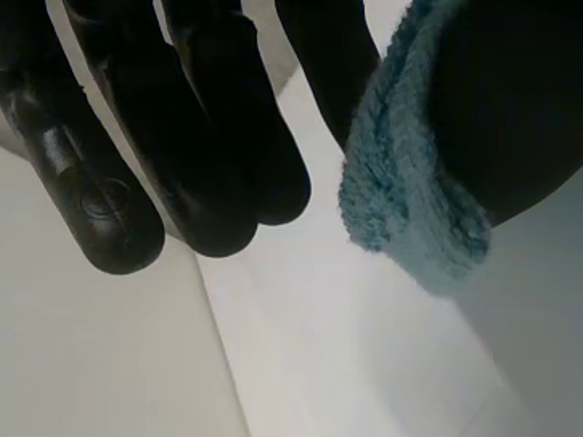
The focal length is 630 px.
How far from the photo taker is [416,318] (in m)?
0.35

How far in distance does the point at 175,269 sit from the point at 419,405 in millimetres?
410

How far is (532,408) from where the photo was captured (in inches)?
10.22

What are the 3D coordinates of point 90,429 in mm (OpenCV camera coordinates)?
(-120, 127, 368)

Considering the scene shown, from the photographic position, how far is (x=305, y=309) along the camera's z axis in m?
0.46

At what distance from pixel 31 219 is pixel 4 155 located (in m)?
0.14

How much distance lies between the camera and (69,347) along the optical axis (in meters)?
0.43

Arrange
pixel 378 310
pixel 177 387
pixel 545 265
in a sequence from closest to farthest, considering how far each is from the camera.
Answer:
pixel 545 265 → pixel 378 310 → pixel 177 387

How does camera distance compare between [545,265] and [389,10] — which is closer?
[545,265]

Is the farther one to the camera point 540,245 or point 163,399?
point 163,399

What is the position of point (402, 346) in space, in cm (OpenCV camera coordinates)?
(6.2, 7.2, 35.1)

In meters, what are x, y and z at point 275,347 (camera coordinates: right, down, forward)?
(-0.012, 0.099, 0.478)

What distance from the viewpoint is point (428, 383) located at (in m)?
0.32

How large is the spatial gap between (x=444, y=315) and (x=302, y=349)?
0.14 m

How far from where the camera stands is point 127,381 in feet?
1.42

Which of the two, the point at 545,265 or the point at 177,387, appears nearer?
the point at 545,265

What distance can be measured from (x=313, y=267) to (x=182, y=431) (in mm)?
155

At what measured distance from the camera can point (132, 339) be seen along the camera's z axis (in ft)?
1.60

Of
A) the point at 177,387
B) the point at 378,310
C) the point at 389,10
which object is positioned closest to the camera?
the point at 378,310

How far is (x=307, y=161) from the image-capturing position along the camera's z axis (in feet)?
1.94

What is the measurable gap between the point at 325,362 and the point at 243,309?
163 millimetres

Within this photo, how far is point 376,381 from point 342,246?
0.426 ft

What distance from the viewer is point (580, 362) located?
251 millimetres
